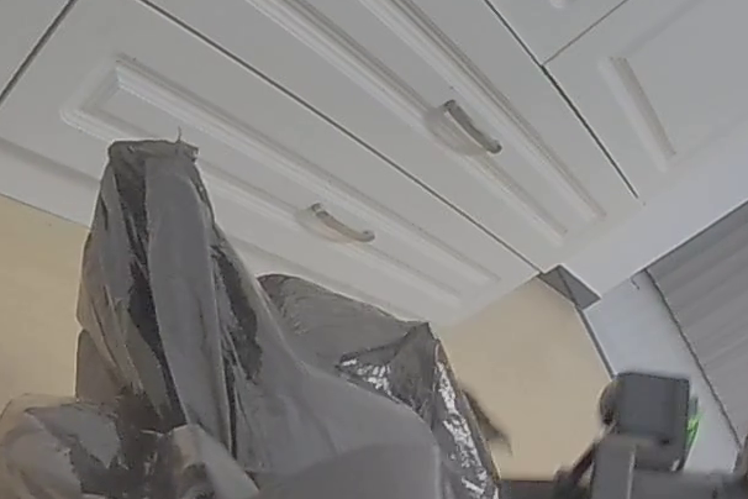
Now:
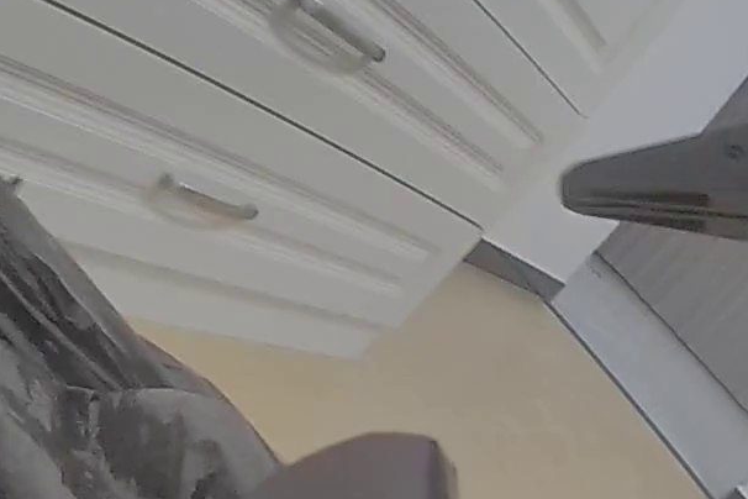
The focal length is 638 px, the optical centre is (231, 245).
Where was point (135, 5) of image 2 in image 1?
[334, 95]
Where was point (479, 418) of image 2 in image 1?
[497, 410]
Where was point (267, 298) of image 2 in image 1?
[359, 292]
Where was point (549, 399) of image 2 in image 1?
[560, 404]
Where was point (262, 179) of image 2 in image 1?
[384, 215]
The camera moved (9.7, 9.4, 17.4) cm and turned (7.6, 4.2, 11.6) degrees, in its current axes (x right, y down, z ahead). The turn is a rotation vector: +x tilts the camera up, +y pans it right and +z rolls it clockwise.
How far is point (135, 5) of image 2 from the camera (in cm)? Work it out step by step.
In image 1: (334, 95)
Lens distortion: too large to triangulate
Estimated depth ≈ 42.7 cm
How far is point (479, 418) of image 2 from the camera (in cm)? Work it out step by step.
In image 1: (497, 410)
Lens distortion: too large to triangulate
Estimated depth ≈ 102.5 cm
